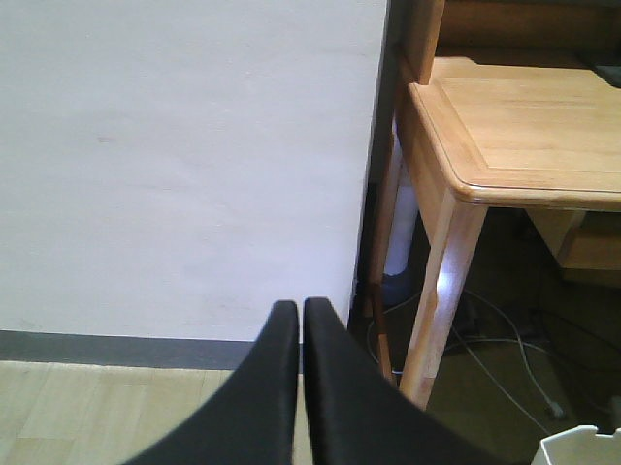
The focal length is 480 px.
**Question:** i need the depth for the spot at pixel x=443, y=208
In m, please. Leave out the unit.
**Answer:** 0.586

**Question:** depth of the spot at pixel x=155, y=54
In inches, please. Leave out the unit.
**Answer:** 29.1

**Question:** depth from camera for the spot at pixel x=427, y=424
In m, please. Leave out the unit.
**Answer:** 0.067

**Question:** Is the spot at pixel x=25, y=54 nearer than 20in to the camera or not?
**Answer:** No.

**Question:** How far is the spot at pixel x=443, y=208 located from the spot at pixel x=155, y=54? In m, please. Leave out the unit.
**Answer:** 0.487

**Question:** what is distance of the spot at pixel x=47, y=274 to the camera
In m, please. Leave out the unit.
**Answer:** 1.024

